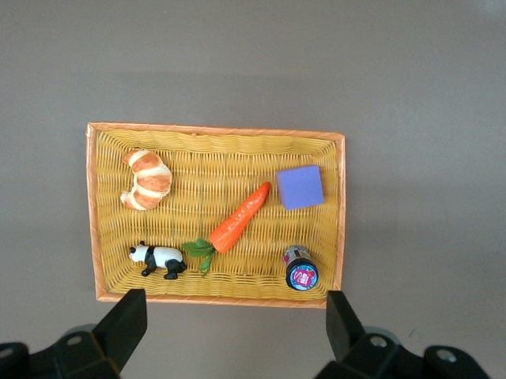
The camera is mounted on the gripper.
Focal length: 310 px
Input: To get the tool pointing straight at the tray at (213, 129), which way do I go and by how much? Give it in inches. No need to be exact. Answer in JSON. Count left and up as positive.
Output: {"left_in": 2, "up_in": 5}
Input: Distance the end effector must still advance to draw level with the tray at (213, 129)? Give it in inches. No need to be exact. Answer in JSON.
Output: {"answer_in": 12}
